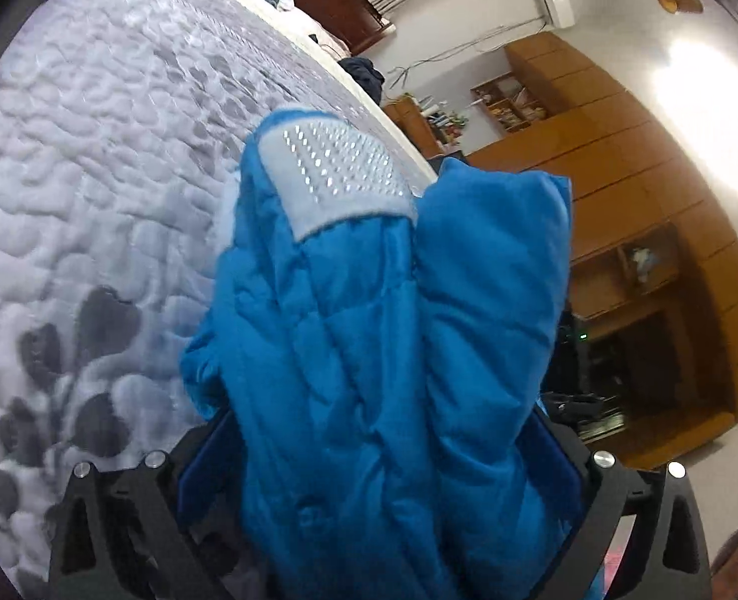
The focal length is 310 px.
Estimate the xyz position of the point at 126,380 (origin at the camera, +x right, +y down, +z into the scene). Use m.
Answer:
(-0.075, 0.024, 0.071)

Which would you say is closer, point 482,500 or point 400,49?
point 482,500

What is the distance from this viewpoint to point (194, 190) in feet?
0.403

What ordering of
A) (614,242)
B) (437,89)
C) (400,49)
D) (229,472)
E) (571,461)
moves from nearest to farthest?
(571,461), (229,472), (614,242), (400,49), (437,89)

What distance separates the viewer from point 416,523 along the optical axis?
6.0 centimetres

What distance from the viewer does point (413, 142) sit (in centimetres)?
233.1

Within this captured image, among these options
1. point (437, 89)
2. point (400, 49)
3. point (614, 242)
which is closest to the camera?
point (614, 242)

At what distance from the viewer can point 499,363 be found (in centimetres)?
6.5

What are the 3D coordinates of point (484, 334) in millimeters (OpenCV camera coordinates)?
(26, 8, 66)

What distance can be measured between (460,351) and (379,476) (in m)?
0.035

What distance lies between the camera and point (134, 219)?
0.296ft

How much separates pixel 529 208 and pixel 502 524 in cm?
8.3

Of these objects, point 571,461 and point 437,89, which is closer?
point 571,461

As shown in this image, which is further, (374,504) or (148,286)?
(148,286)

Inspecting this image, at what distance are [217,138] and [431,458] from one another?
0.614ft

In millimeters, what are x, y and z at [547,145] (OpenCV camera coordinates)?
(1211, -1089, 1678)

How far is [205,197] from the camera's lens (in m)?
0.128

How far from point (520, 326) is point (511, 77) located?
11.912 feet

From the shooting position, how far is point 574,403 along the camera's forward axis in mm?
242

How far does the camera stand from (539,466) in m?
0.071

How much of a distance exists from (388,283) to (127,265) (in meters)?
0.091

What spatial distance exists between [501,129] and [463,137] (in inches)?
18.10

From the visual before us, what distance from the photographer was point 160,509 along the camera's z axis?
0.044 m
